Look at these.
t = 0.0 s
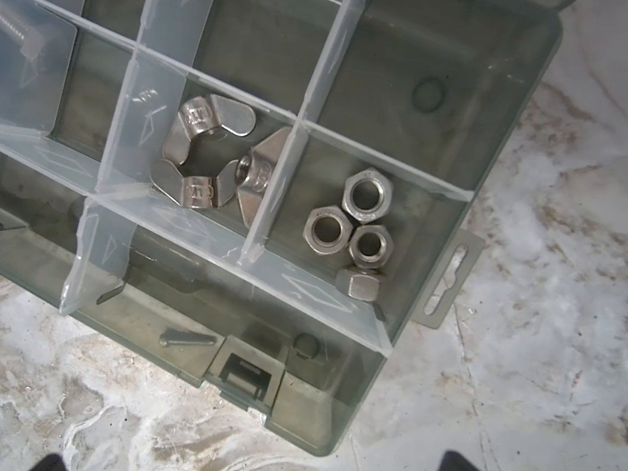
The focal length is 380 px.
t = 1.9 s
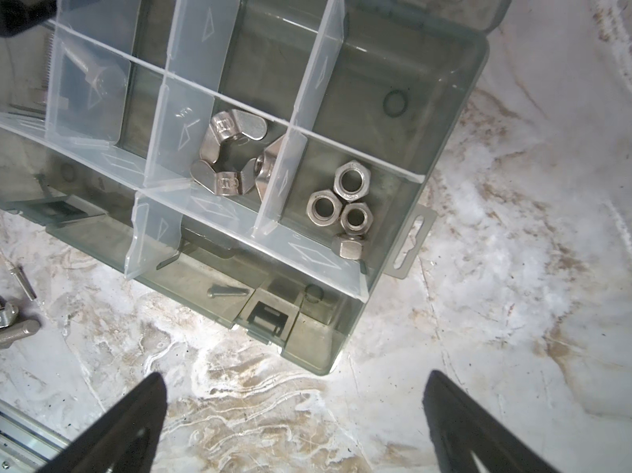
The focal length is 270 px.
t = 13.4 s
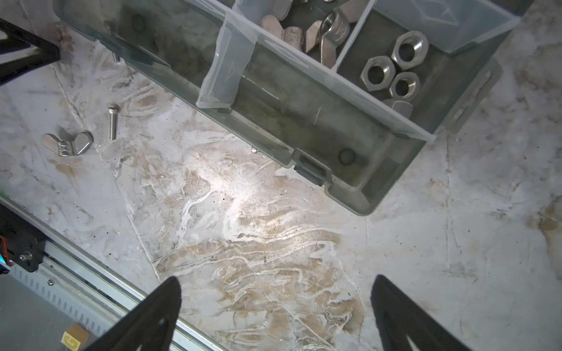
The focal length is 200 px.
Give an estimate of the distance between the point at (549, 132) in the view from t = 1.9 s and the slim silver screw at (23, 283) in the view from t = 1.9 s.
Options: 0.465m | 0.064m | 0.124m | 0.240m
0.465m
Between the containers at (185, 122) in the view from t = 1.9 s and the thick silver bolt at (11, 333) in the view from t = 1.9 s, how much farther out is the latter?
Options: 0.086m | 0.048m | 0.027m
0.086m
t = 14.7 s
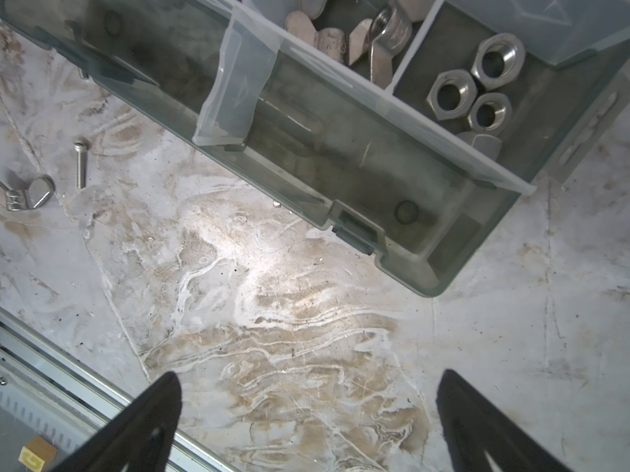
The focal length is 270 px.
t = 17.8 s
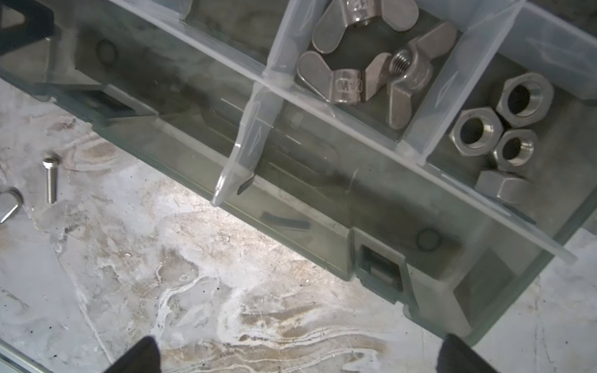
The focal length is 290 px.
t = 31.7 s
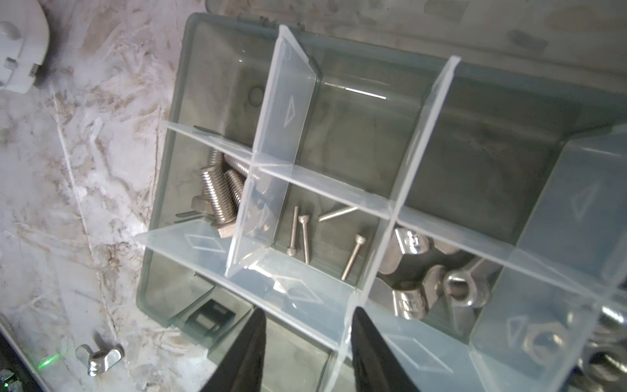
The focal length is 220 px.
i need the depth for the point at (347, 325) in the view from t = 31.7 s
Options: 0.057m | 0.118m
0.118m
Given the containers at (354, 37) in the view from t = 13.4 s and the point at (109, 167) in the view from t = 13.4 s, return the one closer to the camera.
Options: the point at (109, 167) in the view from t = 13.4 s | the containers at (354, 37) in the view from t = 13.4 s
the containers at (354, 37) in the view from t = 13.4 s
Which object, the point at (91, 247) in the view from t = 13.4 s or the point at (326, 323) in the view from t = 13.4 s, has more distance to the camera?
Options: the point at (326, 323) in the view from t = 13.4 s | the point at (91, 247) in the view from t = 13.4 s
the point at (91, 247) in the view from t = 13.4 s
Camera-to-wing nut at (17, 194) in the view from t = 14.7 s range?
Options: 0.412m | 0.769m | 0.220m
0.220m
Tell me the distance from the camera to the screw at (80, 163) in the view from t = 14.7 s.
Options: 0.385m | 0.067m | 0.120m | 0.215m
0.215m
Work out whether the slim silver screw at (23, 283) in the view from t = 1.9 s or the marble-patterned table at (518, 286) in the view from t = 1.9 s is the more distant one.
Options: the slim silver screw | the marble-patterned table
the slim silver screw
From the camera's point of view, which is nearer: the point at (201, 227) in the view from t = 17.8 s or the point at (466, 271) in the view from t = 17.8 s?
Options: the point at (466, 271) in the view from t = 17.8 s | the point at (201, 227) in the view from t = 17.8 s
the point at (466, 271) in the view from t = 17.8 s
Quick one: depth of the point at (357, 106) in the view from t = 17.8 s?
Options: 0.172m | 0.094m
0.172m
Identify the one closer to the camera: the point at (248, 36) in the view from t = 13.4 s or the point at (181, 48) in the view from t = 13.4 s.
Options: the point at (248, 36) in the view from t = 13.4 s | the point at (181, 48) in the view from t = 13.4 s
the point at (248, 36) in the view from t = 13.4 s
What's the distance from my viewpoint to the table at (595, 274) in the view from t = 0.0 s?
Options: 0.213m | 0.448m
0.213m
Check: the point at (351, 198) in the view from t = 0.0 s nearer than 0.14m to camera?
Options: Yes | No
No
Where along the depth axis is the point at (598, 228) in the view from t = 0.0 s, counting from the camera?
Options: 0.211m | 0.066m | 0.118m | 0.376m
0.211m
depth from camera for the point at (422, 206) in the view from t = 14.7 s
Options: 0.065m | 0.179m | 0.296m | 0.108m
0.179m
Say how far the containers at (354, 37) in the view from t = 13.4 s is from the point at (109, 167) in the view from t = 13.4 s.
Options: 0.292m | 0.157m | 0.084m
0.292m
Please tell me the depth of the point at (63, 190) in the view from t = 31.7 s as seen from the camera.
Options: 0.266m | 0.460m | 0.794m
0.266m
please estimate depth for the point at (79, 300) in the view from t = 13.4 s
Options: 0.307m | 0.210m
0.307m
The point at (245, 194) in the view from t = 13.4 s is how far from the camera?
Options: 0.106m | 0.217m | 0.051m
0.217m
